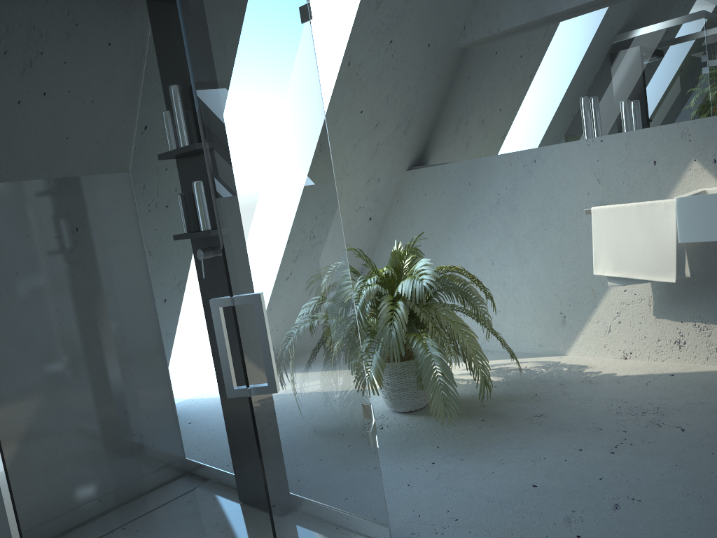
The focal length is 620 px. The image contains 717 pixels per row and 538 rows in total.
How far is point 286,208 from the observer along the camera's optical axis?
1.25 metres

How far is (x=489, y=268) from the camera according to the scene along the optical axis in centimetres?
391

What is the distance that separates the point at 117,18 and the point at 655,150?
2541 mm

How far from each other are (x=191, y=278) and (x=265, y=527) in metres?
0.99

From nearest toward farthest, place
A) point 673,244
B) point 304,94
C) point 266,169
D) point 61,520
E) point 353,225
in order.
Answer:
point 266,169, point 304,94, point 61,520, point 673,244, point 353,225

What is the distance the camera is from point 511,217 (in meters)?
3.74

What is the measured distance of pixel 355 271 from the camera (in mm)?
3104

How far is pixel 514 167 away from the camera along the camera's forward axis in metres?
3.66

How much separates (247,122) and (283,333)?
14.7 inches

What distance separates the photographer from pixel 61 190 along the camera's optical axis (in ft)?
8.11

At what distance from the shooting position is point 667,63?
3.12m

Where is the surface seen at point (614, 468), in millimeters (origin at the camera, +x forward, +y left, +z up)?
(2258, -930, -724)

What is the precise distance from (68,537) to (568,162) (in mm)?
2988

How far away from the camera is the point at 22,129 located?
88.6 inches

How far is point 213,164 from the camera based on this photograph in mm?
882

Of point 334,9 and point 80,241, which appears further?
point 334,9

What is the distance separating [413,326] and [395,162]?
145 cm

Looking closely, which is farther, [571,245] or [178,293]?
[571,245]

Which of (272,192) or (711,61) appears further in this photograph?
(711,61)

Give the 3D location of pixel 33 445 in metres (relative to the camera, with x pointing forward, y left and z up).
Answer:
(2.37, 1.24, -0.67)

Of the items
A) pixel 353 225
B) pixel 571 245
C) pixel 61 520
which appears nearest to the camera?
pixel 61 520

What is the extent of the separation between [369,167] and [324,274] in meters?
2.46

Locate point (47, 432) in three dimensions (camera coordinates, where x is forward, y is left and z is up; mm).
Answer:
(2406, 1203, -634)
